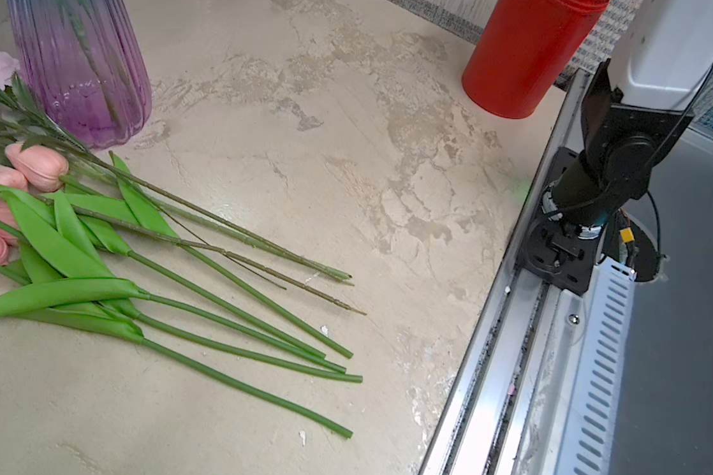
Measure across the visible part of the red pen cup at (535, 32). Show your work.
Physical span: about 10.4 cm
Edge pixels: (492, 12), (575, 51)
Span in the image = sqrt((575 - 492)^2 + (51 - 12)^2) = 92 px
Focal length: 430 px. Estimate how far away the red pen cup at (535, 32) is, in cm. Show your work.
Depth = focal length * physical span / span in the image = 430 * 10.4 / 92 = 48.6 cm
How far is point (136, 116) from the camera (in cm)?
41.7
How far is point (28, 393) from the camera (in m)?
0.293
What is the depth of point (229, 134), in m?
0.459
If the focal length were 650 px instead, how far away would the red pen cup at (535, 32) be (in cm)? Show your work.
Depth = focal length * physical span / span in the image = 650 * 10.4 / 92 = 73.5 cm
